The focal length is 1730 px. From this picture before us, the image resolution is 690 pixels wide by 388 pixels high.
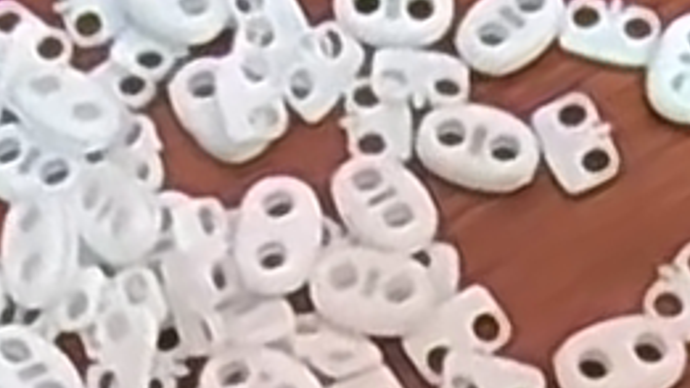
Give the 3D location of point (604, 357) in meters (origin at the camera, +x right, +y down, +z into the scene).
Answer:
(0.045, 0.029, 0.302)

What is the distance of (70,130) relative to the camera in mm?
319

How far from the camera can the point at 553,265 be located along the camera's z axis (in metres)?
0.314

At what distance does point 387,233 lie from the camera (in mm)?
310

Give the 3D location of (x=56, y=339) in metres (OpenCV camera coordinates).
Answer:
(-0.051, 0.026, 0.307)

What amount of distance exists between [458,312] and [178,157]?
2.37 inches

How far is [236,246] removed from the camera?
0.310 m

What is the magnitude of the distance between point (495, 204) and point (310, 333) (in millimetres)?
45

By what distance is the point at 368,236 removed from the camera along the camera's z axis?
31.0 cm

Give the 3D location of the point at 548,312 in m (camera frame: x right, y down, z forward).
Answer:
(0.036, 0.021, 0.309)

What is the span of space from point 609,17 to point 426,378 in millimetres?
82

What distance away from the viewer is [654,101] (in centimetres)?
32.4

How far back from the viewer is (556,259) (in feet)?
1.030

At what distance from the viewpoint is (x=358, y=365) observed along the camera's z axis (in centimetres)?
30.0

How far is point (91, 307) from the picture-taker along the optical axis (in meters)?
0.307

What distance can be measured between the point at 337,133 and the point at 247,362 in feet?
0.168

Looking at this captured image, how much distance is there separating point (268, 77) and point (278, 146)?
0.013m
